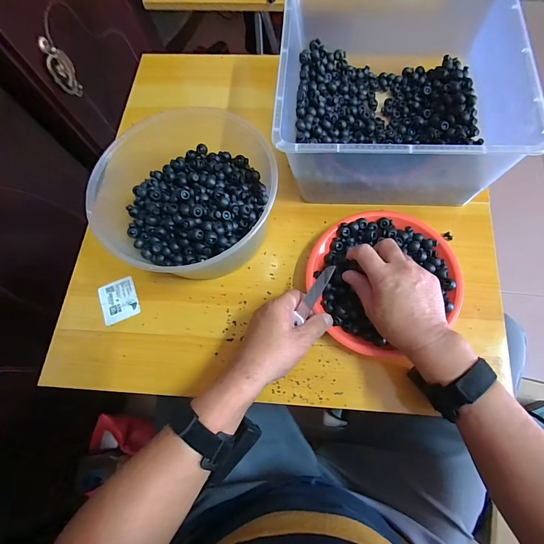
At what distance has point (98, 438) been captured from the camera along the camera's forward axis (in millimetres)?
757

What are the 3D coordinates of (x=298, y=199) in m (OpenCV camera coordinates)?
(0.043, -0.110, 0.505)

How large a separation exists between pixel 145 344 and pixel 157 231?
0.150 m

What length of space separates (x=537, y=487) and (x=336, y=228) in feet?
1.095

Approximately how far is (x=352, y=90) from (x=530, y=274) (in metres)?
0.852

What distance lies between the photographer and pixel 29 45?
0.496 m

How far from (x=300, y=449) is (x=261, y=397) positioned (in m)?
0.134

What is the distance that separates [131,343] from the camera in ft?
1.497

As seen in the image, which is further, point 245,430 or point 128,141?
point 128,141

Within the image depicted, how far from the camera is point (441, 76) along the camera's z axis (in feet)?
1.611

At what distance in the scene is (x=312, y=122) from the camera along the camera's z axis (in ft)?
1.559

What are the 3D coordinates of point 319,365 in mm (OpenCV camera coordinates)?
(63, 120, 411)

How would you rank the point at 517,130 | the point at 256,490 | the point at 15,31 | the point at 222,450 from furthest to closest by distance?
the point at 15,31, the point at 256,490, the point at 517,130, the point at 222,450

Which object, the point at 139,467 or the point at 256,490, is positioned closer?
the point at 139,467

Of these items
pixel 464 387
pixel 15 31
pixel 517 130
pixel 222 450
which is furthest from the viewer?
pixel 15 31

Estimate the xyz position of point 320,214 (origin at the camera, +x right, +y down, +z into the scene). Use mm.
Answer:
(75, -85, 485)

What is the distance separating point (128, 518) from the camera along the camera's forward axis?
0.286 m

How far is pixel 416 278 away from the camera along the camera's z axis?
1.123ft

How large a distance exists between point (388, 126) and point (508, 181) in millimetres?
826

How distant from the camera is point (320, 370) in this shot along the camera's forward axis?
1.341ft

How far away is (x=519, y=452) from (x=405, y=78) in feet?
1.775

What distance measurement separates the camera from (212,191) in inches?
17.74

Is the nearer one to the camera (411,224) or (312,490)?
(312,490)
